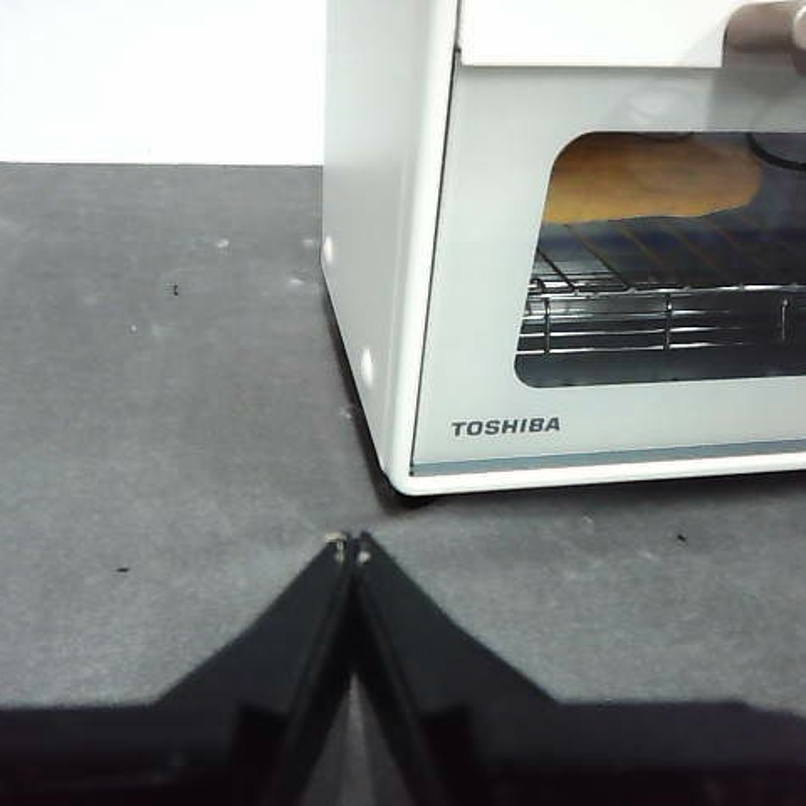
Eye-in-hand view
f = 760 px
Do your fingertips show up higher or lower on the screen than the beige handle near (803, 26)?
lower

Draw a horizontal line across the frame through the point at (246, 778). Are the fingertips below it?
no

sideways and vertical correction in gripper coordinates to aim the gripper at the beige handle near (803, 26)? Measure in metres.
0.107 m to the right / 0.092 m up

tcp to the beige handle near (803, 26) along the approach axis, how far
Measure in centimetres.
9.7 cm

